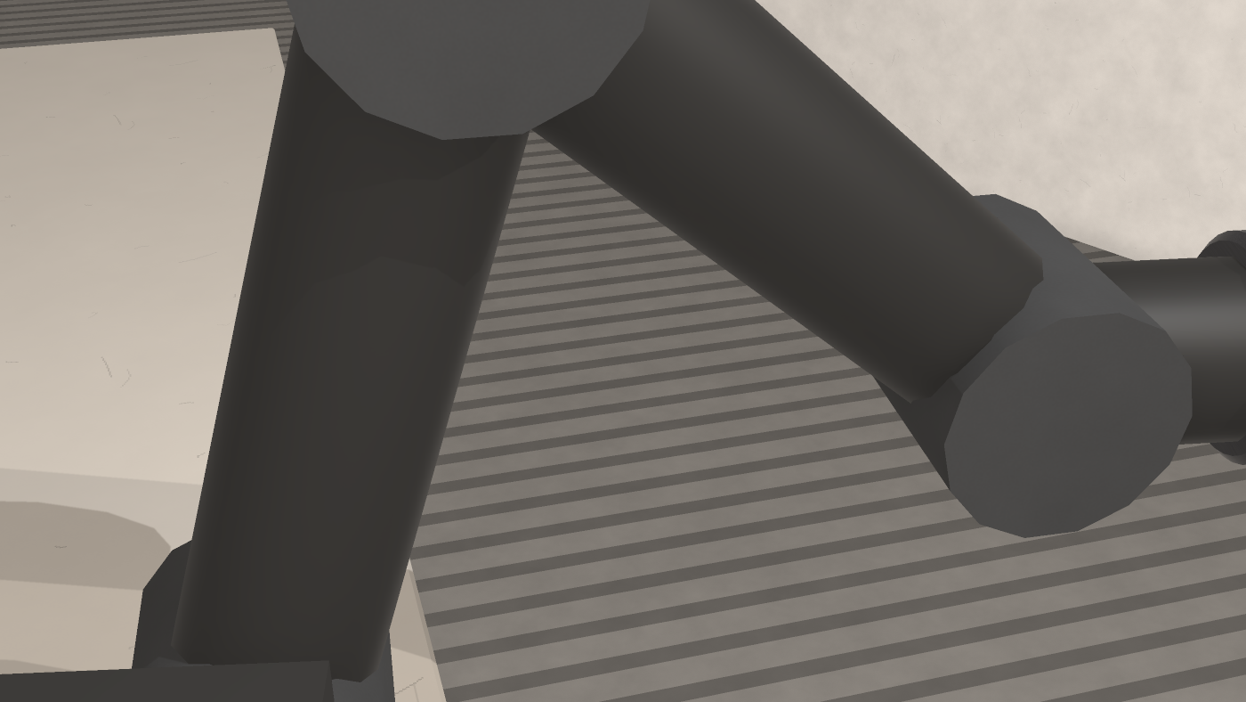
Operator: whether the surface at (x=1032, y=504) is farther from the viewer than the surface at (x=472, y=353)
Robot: Nope
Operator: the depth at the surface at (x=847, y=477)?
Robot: Approx. 1748 mm
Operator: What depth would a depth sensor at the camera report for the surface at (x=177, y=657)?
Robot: Approx. 397 mm
